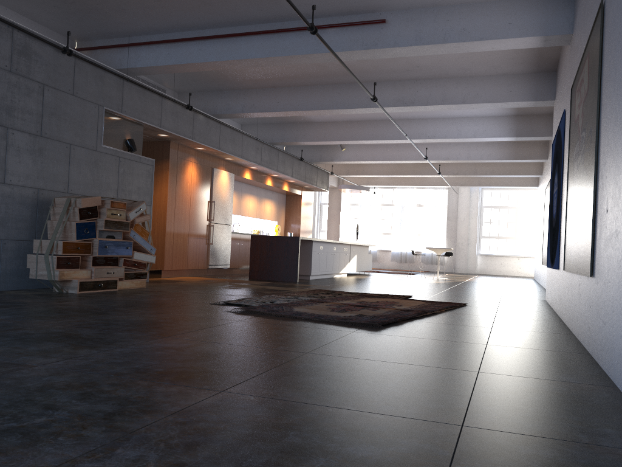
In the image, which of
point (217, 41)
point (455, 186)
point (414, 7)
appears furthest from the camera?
point (455, 186)

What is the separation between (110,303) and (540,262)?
13691 mm

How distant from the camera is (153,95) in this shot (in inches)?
367

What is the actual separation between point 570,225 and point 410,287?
5.61m

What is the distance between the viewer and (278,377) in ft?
9.33

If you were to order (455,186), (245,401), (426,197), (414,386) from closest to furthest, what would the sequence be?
(245,401) → (414,386) → (455,186) → (426,197)

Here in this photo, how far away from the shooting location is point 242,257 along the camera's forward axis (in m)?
13.7

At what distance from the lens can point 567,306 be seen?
581cm

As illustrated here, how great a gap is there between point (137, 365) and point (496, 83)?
28.0ft

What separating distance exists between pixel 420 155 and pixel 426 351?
41.4ft

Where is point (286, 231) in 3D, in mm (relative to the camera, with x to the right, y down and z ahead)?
(-1540, -450, 17426)

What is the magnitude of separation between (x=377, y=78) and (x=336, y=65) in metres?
0.96

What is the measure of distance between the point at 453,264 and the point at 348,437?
73.6 ft

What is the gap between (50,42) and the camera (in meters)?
7.10

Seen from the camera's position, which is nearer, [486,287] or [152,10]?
[152,10]

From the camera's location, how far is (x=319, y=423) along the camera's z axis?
83.6 inches

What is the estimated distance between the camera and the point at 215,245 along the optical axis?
1231cm

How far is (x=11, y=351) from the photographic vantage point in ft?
10.4

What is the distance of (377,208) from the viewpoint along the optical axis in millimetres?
24924

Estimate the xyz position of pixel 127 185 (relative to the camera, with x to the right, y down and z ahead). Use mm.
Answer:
(-3376, -971, 8785)

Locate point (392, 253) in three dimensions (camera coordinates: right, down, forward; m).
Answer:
(2.64, 0.36, 24.42)

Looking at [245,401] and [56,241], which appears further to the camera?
[56,241]

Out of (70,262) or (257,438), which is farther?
(70,262)
